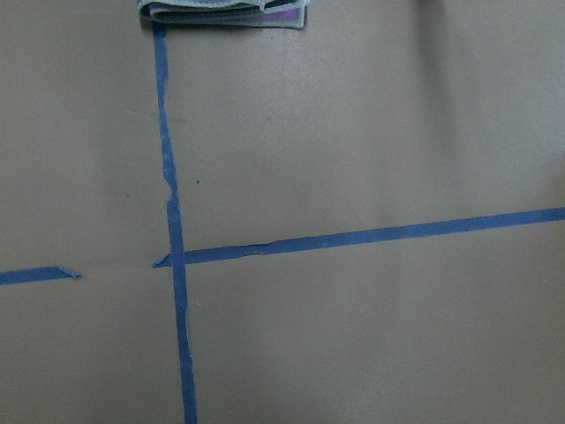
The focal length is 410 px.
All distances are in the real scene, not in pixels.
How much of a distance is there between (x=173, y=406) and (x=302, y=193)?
0.19m

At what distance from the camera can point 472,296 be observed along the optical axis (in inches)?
12.43

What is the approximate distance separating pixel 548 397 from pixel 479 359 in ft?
0.20

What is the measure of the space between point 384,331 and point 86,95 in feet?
0.97

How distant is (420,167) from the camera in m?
0.32

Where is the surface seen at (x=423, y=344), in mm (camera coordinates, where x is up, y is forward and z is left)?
(-102, 312, -107)

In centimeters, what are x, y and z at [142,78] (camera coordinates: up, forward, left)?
(10.6, 32.5, 11.2)

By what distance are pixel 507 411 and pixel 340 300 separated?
15.1cm

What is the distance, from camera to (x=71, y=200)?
315 millimetres

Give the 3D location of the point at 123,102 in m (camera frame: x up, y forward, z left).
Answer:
(0.085, 0.323, 0.127)

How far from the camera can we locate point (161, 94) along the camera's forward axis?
325 mm

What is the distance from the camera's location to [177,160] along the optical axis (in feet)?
1.05

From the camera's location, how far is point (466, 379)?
0.31 metres

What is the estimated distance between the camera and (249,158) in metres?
0.32

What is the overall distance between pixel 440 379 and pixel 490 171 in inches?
6.54

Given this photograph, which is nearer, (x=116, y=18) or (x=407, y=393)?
(x=407, y=393)

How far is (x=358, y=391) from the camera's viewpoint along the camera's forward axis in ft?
1.01

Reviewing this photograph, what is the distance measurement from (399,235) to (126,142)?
22.6 cm

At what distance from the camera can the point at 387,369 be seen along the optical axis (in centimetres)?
30.9

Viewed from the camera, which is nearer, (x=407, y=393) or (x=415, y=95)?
(x=407, y=393)
